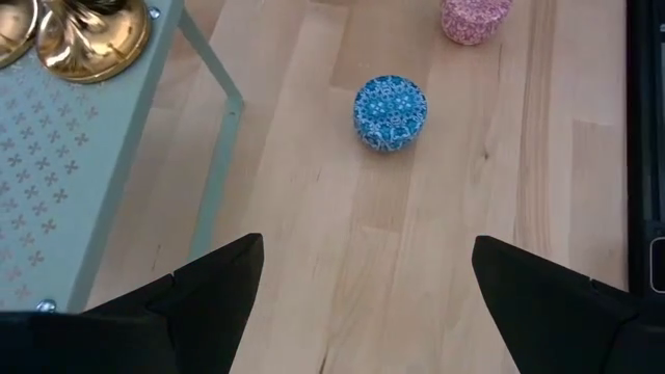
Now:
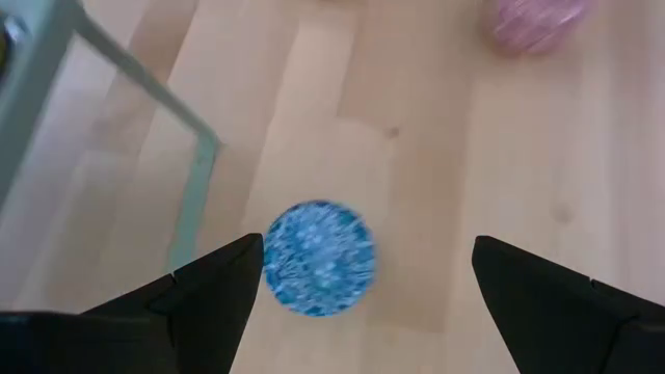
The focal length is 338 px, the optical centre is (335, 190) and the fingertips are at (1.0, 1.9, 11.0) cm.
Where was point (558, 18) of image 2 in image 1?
[485, 18]
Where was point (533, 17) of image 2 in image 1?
[468, 16]
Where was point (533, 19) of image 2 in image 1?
[468, 18]
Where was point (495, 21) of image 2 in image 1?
[445, 19]
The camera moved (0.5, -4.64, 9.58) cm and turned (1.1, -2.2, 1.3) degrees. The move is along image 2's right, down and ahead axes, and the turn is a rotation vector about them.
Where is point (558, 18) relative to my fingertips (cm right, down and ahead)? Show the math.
Match in image 1: (485, 18)
Lens distortion: small
With the camera's turn undone = (485, 18) rotated by (-1.1, 2.2, -1.3) degrees = (495, 20)
Shift in x = 495 − 558 = -63 px
Pixels from centre = 495 − 335 = 160 px
Depth = (focal length × move right − pixels from centre × move ahead) / shift = (338 × 0.5 − 160 × 9.58) / (-63) = (169 − 1532.8) / (-63) = -1363.8 / (-63) = 21.6 cm
Right of the camera ≈ 14.5 cm
Down from the camera ≈ -11.2 cm
Offset = (right, down, depth) − fingertips = (14.5, -11.2, 21.6) − (1.0, 1.9, 11.0) = (13.5, -13.1, 10.6) cm
Between the fingers? no
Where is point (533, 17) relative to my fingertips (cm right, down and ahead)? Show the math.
Match in image 1: (468, 16)
Lens distortion: small
With the camera's turn undone = (468, 16) rotated by (-1.1, 2.2, -1.3) degrees = (478, 18)
Shift in x = 478 − 533 = -55 px
Pixels from centre = 478 − 335 = 143 px
Depth = (focal length × move right − pixels from centre × move ahead) / shift = (338 × 0.5 − 143 × 9.58) / (-55) = (169 − 1369.94) / (-55) = -1200.94 / (-55) = 21.8 cm
Right of the camera ≈ 13.0 cm
Down from the camera ≈ -11.3 cm
Offset = (right, down, depth) − fingertips = (13.0, -11.3, 21.8) − (1.0, 1.9, 11.0) = (12.0, -13.2, 10.8) cm
Between the fingers? no
